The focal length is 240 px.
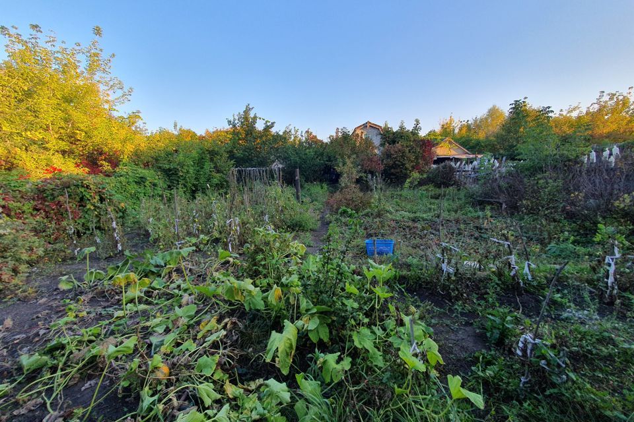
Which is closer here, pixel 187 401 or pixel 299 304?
pixel 187 401

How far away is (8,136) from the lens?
16.4ft

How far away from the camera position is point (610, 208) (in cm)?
423

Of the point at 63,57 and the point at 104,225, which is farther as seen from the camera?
the point at 63,57

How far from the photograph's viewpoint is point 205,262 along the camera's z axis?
2.61 meters

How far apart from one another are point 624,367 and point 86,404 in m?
2.84

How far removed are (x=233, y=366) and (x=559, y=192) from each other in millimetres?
6768

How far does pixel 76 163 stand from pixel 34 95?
1819 millimetres

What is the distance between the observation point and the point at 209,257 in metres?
2.94

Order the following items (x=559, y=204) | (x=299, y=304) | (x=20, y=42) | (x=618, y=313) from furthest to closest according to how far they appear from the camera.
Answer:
(x=20, y=42)
(x=559, y=204)
(x=618, y=313)
(x=299, y=304)

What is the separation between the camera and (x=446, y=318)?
200 centimetres

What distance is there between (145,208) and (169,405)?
5145 mm

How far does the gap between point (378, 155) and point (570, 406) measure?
39.0 ft

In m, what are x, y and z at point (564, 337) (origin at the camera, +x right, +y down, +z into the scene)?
(1.45, 0.74, 1.39)

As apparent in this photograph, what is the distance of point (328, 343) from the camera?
4.59 feet

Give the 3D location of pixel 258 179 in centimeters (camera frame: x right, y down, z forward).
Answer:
(-159, -87, 646)

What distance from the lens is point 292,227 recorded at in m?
5.41

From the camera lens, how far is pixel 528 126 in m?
8.78

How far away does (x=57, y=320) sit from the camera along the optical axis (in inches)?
69.7

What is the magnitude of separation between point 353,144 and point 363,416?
11.6 meters

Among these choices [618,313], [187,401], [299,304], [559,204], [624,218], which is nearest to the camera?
[187,401]

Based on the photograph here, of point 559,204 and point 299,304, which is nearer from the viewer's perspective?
point 299,304

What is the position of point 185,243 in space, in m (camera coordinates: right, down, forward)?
(-1.80, 0.45, 3.26)
